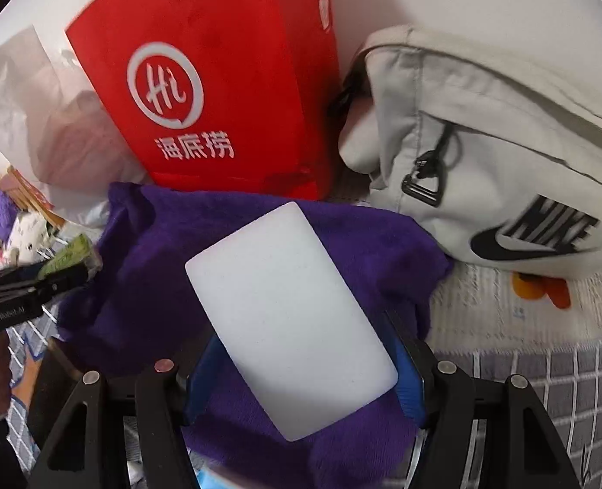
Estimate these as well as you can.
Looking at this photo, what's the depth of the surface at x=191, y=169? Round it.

25 cm.

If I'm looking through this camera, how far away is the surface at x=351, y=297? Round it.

10 cm.

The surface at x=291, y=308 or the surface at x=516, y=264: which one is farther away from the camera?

The surface at x=516, y=264.

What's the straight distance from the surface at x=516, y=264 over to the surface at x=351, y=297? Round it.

18 cm.

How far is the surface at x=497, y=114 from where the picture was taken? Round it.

12 cm.

